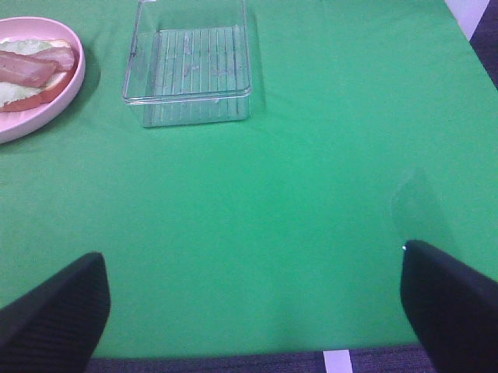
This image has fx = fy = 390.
Q: From the wrist camera view, how far is the bacon at (23, 70) from the fingertips?
A: 17.6 in
Q: How far ahead along the tool axis is the plate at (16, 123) from the TCP?
A: 11.8 in
Q: lateral offset of the plate from the end effector's fingertips.
A: left 9.2 in
